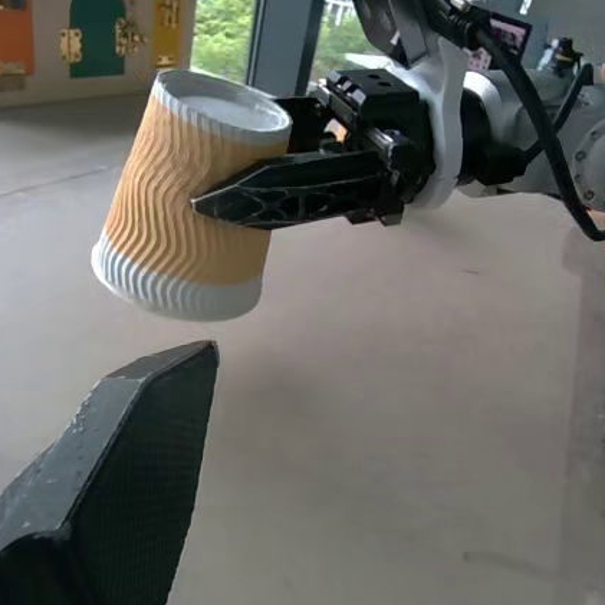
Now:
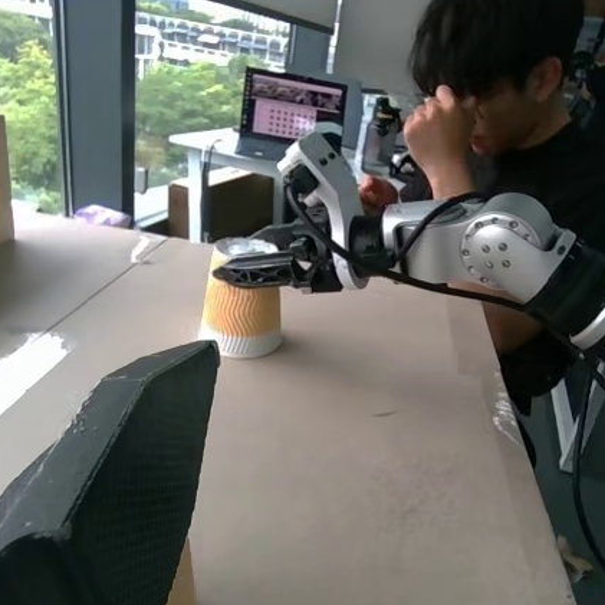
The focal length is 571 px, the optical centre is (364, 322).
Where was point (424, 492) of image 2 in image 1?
[489, 330]
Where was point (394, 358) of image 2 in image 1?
[499, 239]
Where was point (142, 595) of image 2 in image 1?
on the gripper
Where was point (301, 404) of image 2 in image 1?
[395, 244]
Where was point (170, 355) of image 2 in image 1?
on the gripper
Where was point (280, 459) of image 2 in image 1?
[362, 272]
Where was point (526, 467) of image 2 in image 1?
[601, 343]
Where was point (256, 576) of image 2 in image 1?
[311, 333]
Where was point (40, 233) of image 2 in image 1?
hidden
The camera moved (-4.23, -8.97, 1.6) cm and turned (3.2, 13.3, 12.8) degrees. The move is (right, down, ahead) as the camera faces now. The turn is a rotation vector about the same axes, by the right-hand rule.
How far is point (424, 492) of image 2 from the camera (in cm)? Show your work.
In image 1: (489, 330)
Lens distortion: small
Corrected for the turn = (489, 330) rotated by (-3.2, -13.3, -12.8) degrees = (358, 349)
Disparity in y = 349 - 492 = -143 px
Pixels from centre = 349 - 322 = 27 px
Depth = (focal length * move down - pixels from centre * move ahead) / disparity = (571 * (-8.97) - 27 * 1.6) / (-143) = (-5121.87 - 43.2) / (-143) = -5165.07 / (-143) = 36.1 cm
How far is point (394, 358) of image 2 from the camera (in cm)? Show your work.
In image 1: (499, 239)
Lens distortion: small
Corrected for the turn = (499, 239) rotated by (-3.2, -13.3, -12.8) degrees = (347, 260)
Disparity in y = 260 - 358 = -98 px
Pixels from centre = 260 - 322 = -62 px
Depth = (focal length * move down - pixels from centre * move ahead) / disparity = (571 * (-8.97) - (-62) * 1.6) / (-98) = (-5121.87 - (-99.2)) / (-98) = -5022.67 / (-98) = 51.3 cm
